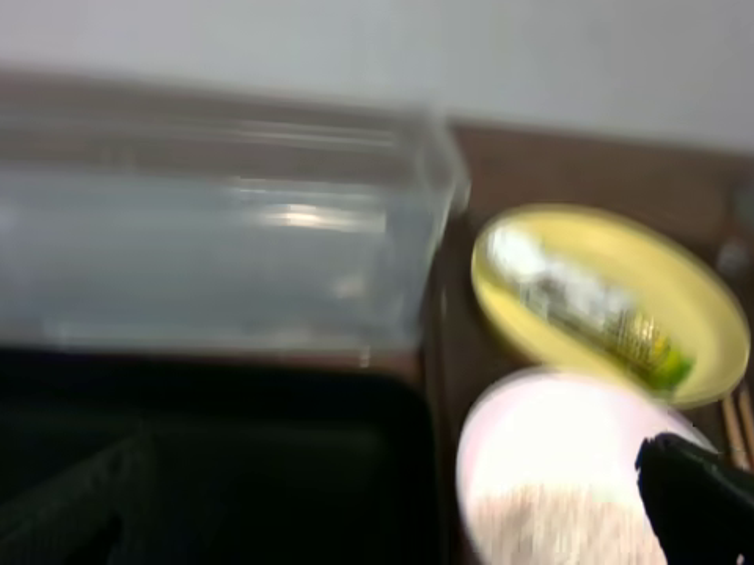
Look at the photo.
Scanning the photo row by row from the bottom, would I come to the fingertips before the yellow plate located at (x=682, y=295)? yes
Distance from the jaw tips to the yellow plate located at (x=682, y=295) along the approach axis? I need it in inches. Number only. 10.2
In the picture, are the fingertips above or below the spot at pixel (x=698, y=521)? above
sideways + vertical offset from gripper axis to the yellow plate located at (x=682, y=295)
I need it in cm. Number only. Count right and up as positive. 21.0, -9.9
